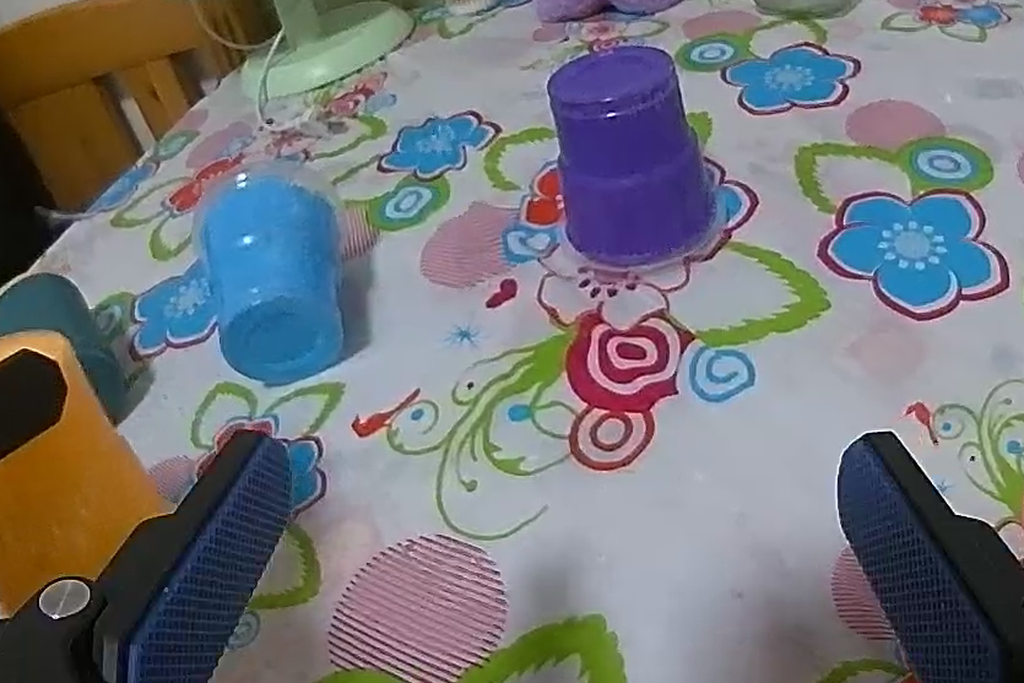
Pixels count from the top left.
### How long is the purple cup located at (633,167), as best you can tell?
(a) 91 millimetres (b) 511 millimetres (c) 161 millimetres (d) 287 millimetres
(a) 91 millimetres

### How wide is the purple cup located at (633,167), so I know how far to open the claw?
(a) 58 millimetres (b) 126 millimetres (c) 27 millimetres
(a) 58 millimetres

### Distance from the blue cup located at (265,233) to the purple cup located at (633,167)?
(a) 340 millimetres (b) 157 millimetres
(b) 157 millimetres

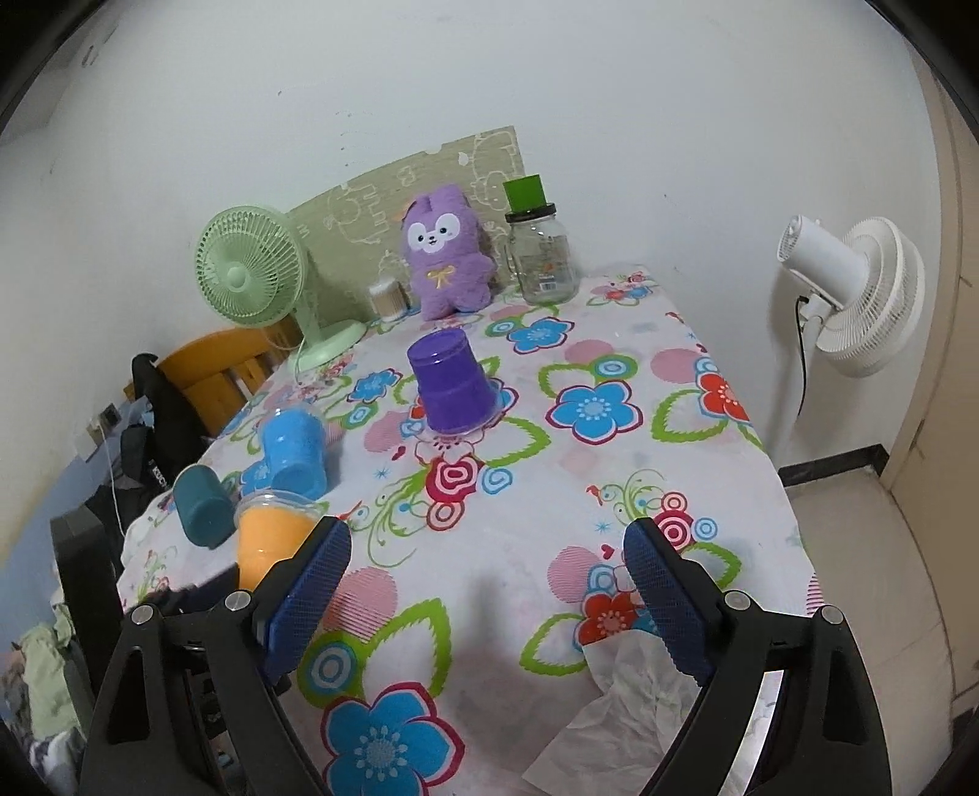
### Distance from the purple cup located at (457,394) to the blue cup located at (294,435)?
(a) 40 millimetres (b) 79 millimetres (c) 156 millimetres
(c) 156 millimetres

